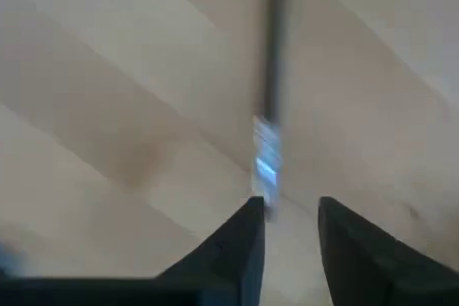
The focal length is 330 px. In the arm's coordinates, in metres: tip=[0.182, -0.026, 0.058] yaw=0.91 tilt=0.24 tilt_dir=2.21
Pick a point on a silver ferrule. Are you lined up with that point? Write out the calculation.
Silver ferrule: at (264, 167)
Spot straight below the gripper: (270, 172)
Error right in the image ≈ -0.004 m
Error up in the image ≈ 0.003 m
Image right, in the arm's axes = (cos(yaw), sin(yaw)) = (cos(0.91), sin(0.91)) = (0.614, 0.790)
Image up, in the arm's axes = (-sin(yaw), cos(yaw)) = (-0.790, 0.614)
Move = error right × image right + error up × image up = -0.004 × (0.614, 0.790) + 0.003 × (-0.790, 0.614) = (-0.005, -0.001) m
New position = tip + move = (0.182, -0.026) + (-0.005, -0.001) = (0.177, -0.027) m
Distance to move = √((-0.005)² + (-0.001)²) = 0.005 m
Lined up (within 0.02 m)? 0.005 < 0.02, so yes
